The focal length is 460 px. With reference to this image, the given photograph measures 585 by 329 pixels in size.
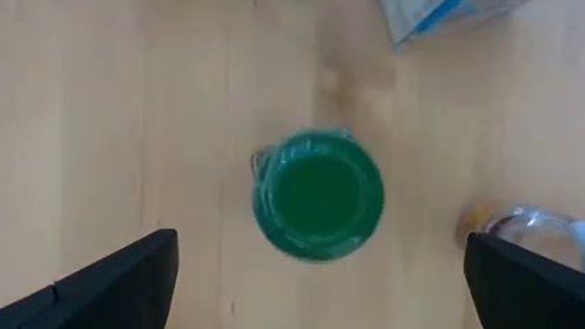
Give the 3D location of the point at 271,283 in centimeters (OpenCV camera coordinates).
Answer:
(-1.2, 6.8, 26.1)

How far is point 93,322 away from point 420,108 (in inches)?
8.84

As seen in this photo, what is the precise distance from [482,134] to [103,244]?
0.226 metres

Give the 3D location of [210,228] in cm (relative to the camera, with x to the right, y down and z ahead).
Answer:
(-4.7, 3.6, 26.0)

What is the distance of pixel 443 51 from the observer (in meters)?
0.259

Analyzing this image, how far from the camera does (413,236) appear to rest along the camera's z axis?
0.860 feet

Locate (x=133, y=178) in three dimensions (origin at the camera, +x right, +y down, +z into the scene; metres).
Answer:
(-0.091, 0.008, 0.258)

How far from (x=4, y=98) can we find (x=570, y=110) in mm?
322

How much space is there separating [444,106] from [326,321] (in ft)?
0.458

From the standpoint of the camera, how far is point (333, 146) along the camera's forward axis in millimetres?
151

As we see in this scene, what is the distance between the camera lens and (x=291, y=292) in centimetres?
26.2

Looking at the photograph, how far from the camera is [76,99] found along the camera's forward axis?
0.256 meters

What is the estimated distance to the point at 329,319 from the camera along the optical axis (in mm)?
263

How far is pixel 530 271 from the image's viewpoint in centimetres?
8.3

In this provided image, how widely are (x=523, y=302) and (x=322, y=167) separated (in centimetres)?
7.8

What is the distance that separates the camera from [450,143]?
26.1cm

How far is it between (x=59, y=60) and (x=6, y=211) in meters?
0.093

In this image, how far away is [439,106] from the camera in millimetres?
260
